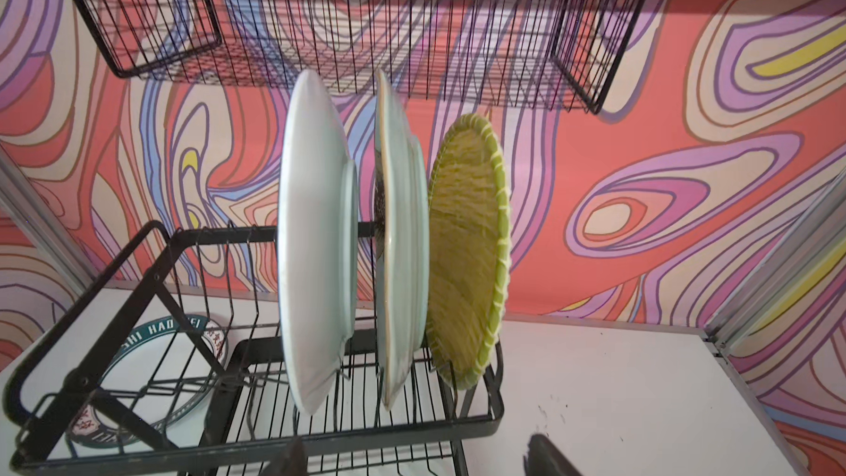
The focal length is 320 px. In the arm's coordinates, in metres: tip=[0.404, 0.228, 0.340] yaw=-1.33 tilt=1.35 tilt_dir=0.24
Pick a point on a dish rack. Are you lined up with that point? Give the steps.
Dish rack: at (503, 47)
Spot straight below the gripper: below the image
Gap right in the image ~ 0.110 m
Gap up in the image ~ 0.394 m
Image right, in the arm's axes = (cos(yaw), sin(yaw)) = (cos(-1.33), sin(-1.33)) = (0.238, -0.971)
Image up, in the arm's axes = (-sin(yaw), cos(yaw)) = (0.971, 0.238)
Move = gap right * image right + gap up * image up = 0.110 * (0.238, -0.971) + 0.394 * (0.971, 0.238) = (0.409, -0.013) m
New position = tip + move = (0.404, 0.228) + (0.409, -0.013) = (0.813, 0.215) m
Length of the move = sqrt(0.409**2 + (-0.013)**2) = 0.409 m
Lined up (within 0.02 m)? 0.409 >= 0.02, so no
